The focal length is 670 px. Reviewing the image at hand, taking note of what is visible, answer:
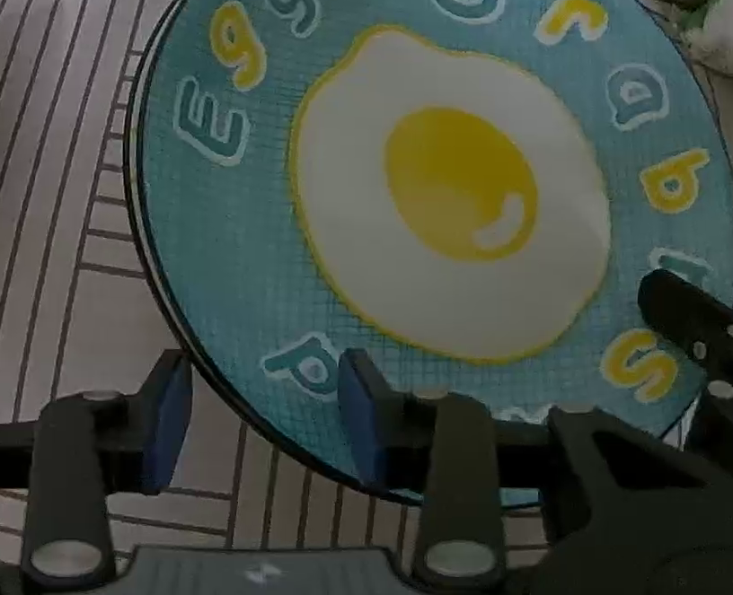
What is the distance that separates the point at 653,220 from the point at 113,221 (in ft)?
0.582

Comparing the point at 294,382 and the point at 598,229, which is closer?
the point at 294,382

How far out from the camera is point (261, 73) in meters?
0.191

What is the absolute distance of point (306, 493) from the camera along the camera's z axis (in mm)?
192

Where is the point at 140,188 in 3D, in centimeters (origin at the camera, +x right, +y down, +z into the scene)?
(-5.4, -2.6, 15.3)

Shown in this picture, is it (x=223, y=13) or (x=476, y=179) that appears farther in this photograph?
(x=476, y=179)

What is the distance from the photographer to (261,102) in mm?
191

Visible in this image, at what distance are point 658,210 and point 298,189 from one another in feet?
0.407

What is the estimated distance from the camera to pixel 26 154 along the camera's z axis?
0.188 m

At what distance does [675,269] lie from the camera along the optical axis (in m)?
0.209

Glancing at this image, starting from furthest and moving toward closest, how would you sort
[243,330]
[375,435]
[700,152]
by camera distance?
[700,152] > [243,330] > [375,435]

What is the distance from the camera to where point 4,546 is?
0.159m

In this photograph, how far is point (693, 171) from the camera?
8.43 inches

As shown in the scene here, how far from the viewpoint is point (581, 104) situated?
0.732ft

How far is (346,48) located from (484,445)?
0.154 meters

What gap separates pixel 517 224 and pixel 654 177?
0.189 ft

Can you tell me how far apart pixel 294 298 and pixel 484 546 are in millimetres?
120

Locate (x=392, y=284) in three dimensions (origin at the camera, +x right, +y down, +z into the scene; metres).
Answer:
(0.008, -0.004, 0.194)

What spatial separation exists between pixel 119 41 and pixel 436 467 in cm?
18.6

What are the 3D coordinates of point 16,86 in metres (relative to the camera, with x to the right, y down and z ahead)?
(-0.115, -0.069, 0.192)

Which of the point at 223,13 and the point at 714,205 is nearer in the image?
the point at 223,13

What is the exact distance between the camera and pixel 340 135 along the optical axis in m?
0.199

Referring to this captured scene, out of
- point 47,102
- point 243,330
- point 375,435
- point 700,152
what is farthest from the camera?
point 700,152
